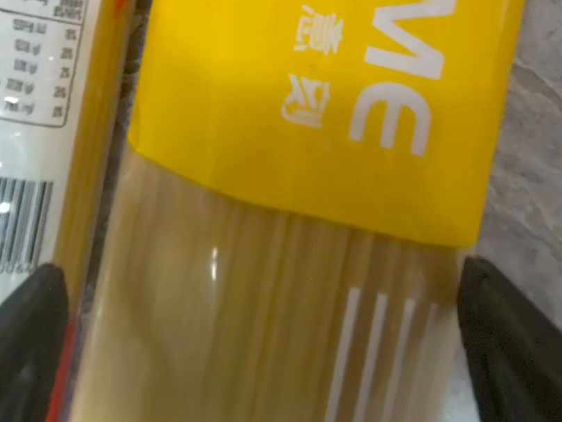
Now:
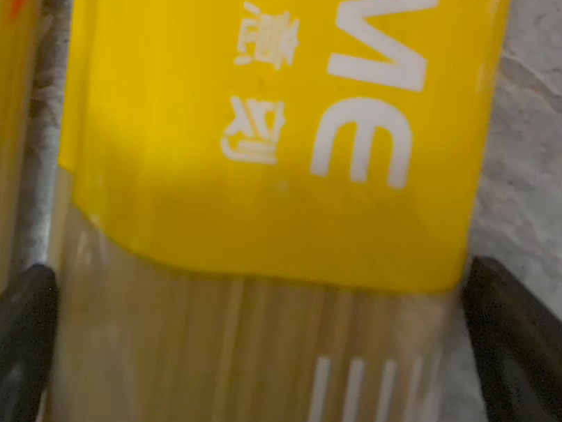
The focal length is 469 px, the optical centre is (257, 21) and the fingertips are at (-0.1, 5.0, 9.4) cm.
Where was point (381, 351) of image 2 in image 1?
[401, 290]
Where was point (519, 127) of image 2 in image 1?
[530, 126]
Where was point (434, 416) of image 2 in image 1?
[448, 357]
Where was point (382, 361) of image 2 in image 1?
[402, 299]
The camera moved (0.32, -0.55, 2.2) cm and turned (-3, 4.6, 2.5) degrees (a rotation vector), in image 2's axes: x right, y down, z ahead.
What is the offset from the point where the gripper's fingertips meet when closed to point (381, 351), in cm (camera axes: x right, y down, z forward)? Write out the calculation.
Match in image 1: (401, 290)
Lens distortion: small
With the camera's turn undone = (401, 290) rotated by (3, -4.6, -2.5) degrees = (368, 248)
Shift in y = 248 − 351 = -103 px
Pixels from centre = 248 − 21 = 227 px
Depth = (focal length × move down − pixels from centre × move ahead) ÷ shift = (469 × (-0.55) − 227 × 2.2) ÷ (-103) = (-257.95 − 499.4) ÷ (-103) = -757.35 ÷ (-103) = 7.4 cm
Right of the camera ≈ 2.0 cm
Down from the camera ≈ 4.9 cm
Offset = (right, down, depth) − fingertips = (2.0, 4.9, 7.4) − (-0.1, 5.0, 9.4) = (2.1, -0.1, -2.0) cm
Between the fingers? maybe
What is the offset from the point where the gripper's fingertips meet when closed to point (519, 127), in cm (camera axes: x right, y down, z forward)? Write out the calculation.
Match in image 1: (530, 126)
Lens distortion: small
With the camera's turn undone = (530, 126) rotated by (3, -4.6, -2.5) degrees = (483, 86)
Shift in y = 86 − 127 = -41 px
Pixels from centre = 86 − 21 = 65 px
Depth = (focal length × move down − pixels from centre × move ahead) ÷ shift = (469 × (-0.55) − 65 × 2.2) ÷ (-41) = (-257.95 − 143) ÷ (-41) = -400.95 ÷ (-41) = 9.8 cm
Right of the camera = (x − centre x) × depth ÷ focal length = (519 − 257) × 9.8 ÷ 469 = 5.5 cm
Down from the camera = (y − centre y) × depth ÷ focal length = (127 − 21) × 9.8 ÷ 469 = 2.2 cm
Offset = (right, down, depth) − fingertips = (5.5, 2.2, 9.8) − (-0.1, 5.0, 9.4) = (5.6, -2.8, 0.4) cm
Between the fingers? no
